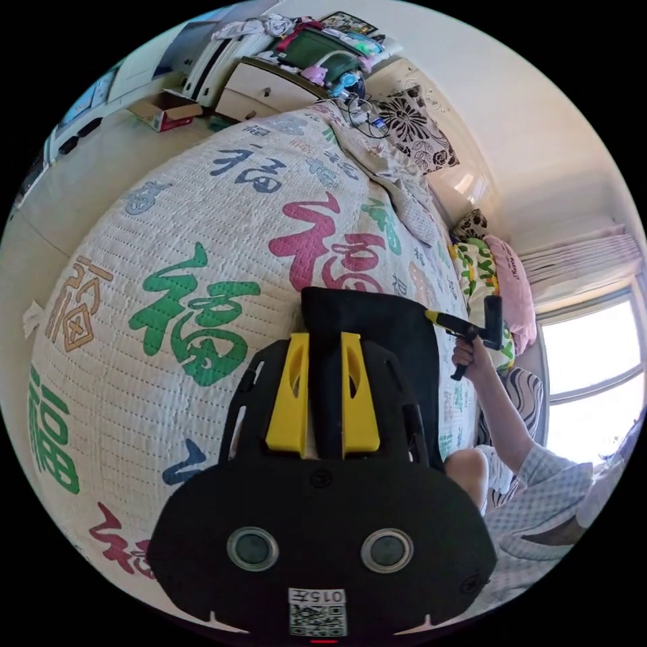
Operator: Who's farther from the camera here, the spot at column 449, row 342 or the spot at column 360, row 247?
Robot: The spot at column 449, row 342
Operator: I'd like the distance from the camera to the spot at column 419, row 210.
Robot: 47.4 centimetres
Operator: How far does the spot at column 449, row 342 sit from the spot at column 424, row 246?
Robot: 35.1 centimetres
